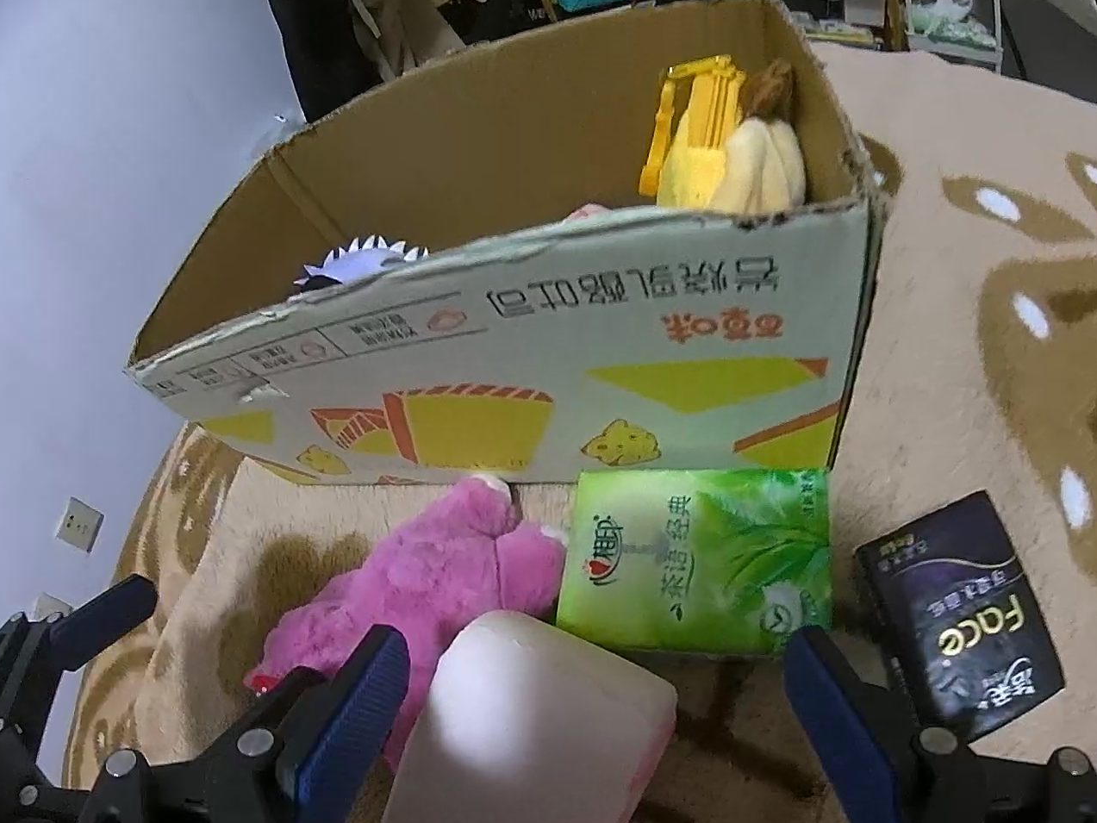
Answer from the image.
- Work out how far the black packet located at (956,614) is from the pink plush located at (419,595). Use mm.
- 146 mm.
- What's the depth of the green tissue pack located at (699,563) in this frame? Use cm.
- 13.5 cm.
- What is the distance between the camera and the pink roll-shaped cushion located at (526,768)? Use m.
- 0.100 m.
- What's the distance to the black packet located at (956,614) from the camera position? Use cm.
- 11.3 cm.
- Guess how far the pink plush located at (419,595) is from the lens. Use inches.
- 5.5 in.
